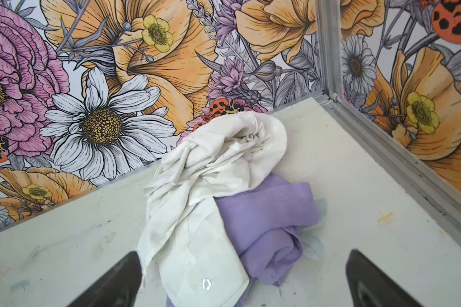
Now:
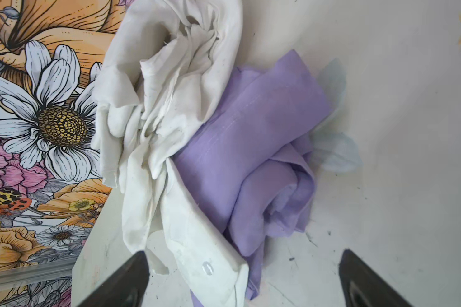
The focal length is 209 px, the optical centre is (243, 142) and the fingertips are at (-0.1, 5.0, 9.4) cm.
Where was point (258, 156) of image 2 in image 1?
[278, 223]
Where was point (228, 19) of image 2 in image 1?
[273, 144]
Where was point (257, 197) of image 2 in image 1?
[272, 244]
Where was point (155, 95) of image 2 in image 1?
[225, 159]
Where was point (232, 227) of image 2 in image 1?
[245, 257]
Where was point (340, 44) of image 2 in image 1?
[328, 192]
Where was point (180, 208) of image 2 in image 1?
[212, 230]
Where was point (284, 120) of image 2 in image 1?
[295, 213]
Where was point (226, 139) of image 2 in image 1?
[259, 205]
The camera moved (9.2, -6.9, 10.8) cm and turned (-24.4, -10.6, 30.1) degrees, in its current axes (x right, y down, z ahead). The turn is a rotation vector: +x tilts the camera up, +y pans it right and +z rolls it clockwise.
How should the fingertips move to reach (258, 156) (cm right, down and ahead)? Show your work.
Same point in image 1: (278, 223)
Lens distortion: small
Corrected for the turn = (278, 223) rotated by (24.4, 10.6, -30.1) degrees = (330, 97)
Disparity in x = 330 - 258 = 72 px
Pixels from centre = 330 - 243 = 87 px
Depth = (focal length * move right - pixels from centre * move ahead) / disparity = (209 * 9.2 - 87 * 10.8) / 72 = (1922.8 - 939.6) / 72 = 983.2 / 72 = 13.7 cm
Right of the camera = (x - centre x) * depth / focal length = (258 - 243) * 13.7 / 209 = 1.0 cm
Down from the camera = (y - centre y) * depth / focal length = (156 - 142) * 13.7 / 209 = 0.9 cm
From the fingertips = (right, down, depth) - fingertips = (1.0, 0.9, 13.7) - (-0.1, 5.0, 9.4) = (1.1, -4.1, 4.3) cm
If I closed now, would that point be between the fingertips? no
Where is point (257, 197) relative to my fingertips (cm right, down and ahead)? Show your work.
Same point in image 1: (272, 244)
Lens distortion: small, but non-square pixels can throw off triangulation
Estimated depth ≈ 13.7 cm
Right of the camera ≈ 0.9 cm
Down from the camera ≈ 3.4 cm
From the fingertips = (right, down, depth) - fingertips = (0.9, 3.4, 13.7) - (-0.1, 5.0, 9.4) = (1.0, -1.6, 4.3) cm
If I closed now, would that point be between the fingertips? no
